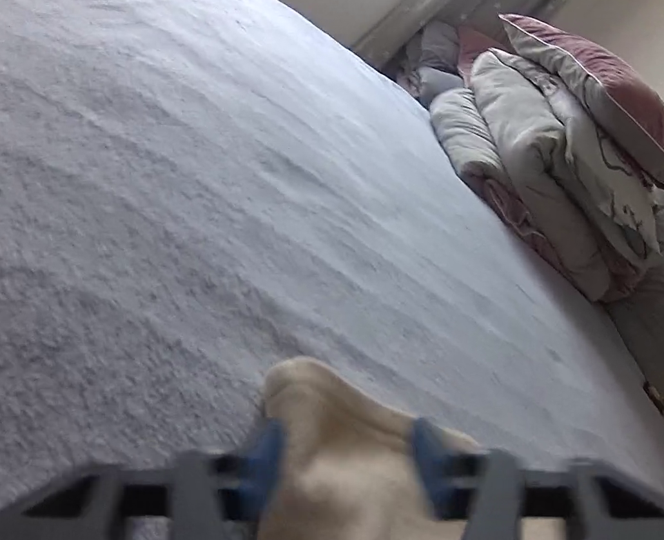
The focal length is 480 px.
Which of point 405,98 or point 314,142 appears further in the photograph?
point 405,98

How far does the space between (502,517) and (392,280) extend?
0.885 feet

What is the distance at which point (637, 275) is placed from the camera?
3.263ft

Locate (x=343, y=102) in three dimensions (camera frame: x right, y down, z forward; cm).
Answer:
(1.7, -25.4, 69.9)

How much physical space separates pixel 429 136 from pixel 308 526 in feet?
3.449

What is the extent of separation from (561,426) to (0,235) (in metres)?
0.417

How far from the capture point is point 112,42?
31.1 cm

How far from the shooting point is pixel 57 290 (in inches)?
5.62

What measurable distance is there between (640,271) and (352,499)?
1.124 m

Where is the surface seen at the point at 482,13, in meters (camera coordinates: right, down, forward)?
(0.734, -1.296, 2.082)

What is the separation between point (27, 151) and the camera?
175 mm

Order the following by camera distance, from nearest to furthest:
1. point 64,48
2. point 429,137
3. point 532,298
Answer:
point 64,48
point 532,298
point 429,137

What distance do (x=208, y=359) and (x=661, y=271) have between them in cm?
122.5

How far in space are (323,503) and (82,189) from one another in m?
0.157

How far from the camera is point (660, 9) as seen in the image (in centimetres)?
160.9

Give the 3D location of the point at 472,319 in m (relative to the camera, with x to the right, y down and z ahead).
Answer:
(0.117, 0.040, 0.390)

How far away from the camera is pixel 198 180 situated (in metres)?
0.254

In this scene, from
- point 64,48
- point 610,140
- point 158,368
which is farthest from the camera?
point 610,140

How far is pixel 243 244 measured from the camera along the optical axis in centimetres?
23.9

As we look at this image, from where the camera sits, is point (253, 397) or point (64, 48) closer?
point (253, 397)

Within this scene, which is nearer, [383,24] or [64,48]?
[64,48]

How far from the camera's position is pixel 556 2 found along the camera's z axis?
2046 mm

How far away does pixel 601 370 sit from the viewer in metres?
0.629
